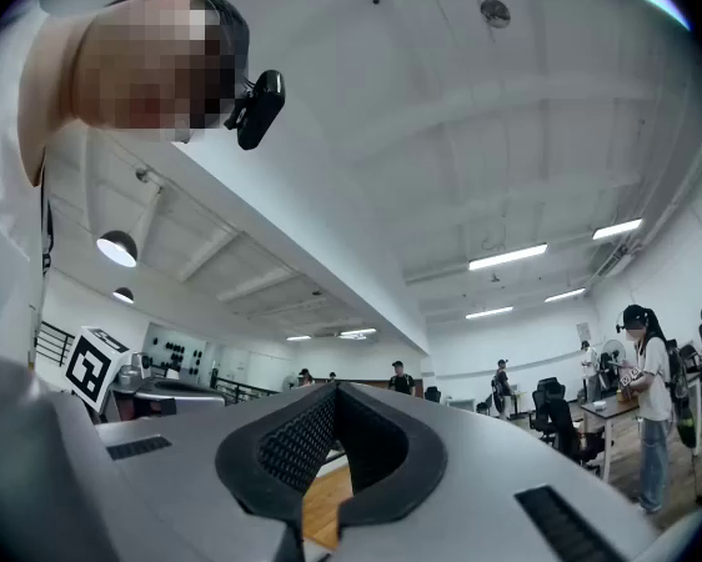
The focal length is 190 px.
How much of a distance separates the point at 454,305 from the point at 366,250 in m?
4.136

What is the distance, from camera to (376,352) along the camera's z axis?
6.654m

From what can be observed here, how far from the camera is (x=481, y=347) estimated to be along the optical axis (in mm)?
5005

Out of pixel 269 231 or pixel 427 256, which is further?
pixel 427 256

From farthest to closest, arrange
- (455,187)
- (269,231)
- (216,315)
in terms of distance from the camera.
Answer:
(216,315)
(455,187)
(269,231)

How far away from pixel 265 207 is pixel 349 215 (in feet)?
4.107

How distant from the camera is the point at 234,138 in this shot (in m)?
0.893

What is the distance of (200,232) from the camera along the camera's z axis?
3.291m

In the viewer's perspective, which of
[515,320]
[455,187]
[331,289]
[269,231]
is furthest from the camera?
[515,320]

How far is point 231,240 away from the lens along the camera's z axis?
11.589ft

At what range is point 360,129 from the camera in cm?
193.8

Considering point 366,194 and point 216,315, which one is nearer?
point 366,194

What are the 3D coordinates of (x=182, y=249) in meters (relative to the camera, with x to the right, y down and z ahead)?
(-4.128, -0.823, 3.703)

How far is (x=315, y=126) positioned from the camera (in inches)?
73.14

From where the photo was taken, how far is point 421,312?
5647mm

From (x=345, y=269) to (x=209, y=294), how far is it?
6.430 meters

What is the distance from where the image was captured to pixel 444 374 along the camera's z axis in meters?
5.291

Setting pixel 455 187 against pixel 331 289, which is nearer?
pixel 331 289

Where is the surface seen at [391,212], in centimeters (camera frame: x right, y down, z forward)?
(65.8, -110.5, 295.1)

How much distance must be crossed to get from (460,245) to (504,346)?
382.4 centimetres

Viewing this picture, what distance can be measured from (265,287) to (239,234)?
2071 millimetres

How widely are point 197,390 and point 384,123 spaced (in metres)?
2.679

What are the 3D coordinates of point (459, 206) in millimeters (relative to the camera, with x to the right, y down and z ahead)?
(1732, -1199, 2716)
